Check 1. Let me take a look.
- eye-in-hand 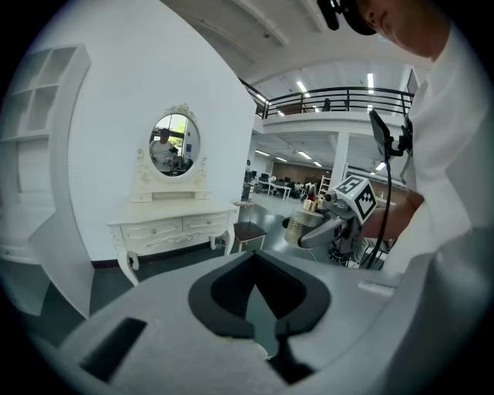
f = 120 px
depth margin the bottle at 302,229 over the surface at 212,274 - 0.115 m.
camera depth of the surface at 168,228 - 0.697 m.
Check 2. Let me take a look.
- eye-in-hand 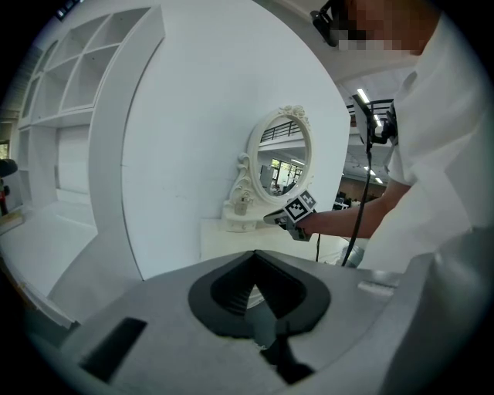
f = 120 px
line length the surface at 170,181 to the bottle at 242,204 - 0.452 m.
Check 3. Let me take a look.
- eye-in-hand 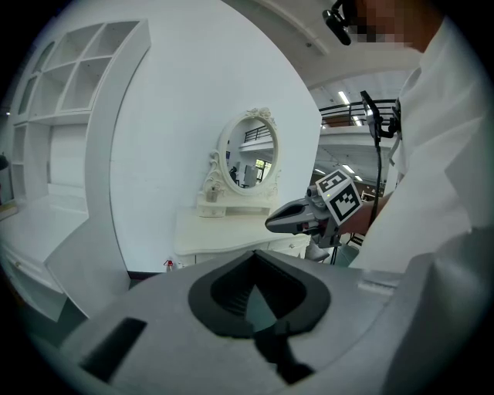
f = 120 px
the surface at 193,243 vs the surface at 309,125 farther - The surface at 309,125.
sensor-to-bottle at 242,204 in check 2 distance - 0.650 m.
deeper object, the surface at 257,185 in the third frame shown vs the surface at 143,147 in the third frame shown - The surface at 257,185 in the third frame shown.
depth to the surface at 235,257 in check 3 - 0.094 m.
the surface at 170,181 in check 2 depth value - 0.607 m.
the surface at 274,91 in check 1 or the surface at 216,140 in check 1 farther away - The surface at 274,91 in check 1.
